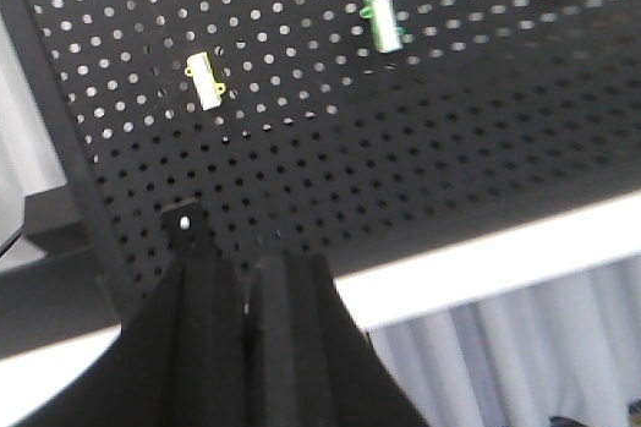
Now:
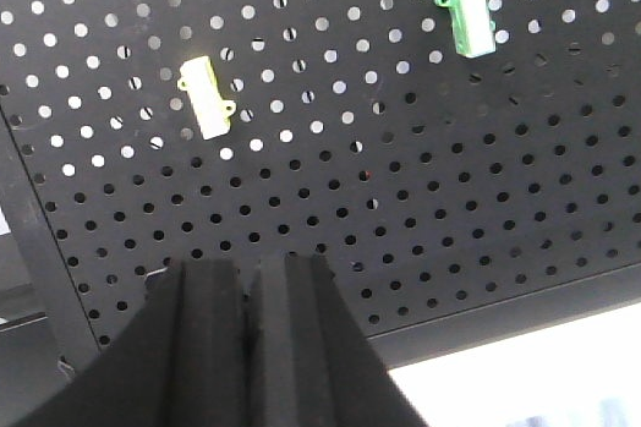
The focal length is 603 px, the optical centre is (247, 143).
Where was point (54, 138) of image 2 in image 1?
[97, 111]
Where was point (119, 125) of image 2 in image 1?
[143, 101]
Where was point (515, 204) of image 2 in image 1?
[423, 157]
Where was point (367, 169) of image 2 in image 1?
[318, 131]
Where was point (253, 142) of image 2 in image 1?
[238, 112]
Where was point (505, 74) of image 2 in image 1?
[411, 64]
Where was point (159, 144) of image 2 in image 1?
[171, 115]
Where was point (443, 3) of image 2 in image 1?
[365, 15]
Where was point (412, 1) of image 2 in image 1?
[345, 14]
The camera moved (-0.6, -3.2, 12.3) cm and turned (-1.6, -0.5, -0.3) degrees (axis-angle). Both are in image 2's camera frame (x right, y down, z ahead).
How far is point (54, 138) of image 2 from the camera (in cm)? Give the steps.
Match in image 1: (97, 111)
Lens distortion: small
Corrected for the turn = (97, 111) rotated by (1.6, 0.5, 0.3) degrees = (103, 93)
Parallax in x = 103 − 54 = 49 px
Pixels from centre = 103 − 247 = -144 px
Depth = (focal length × move right − pixels from centre × move ahead) / parallax = (603 × (-0.6) − (-144) × 12.3) / 49 = (-361.8 − (-1771.2)) / 49 = 1409.4 / 49 = 28.8 cm
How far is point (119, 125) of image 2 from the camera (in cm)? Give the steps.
Match in image 1: (143, 101)
Lens distortion: small
Corrected for the turn = (143, 101) rotated by (1.6, 0.5, 0.3) degrees = (148, 84)
Parallax in y = 84 − 125 = -41 px
Pixels from centre = 84 − 143 = -59 px
Depth = (focal length × move down − pixels from centre × move ahead) / parallax = (603 × (-3.2) − (-59) × 12.3) / (-41) = (-1929.6 − (-725.7)) / (-41) = -1203.9 / (-41) = 29.4 cm
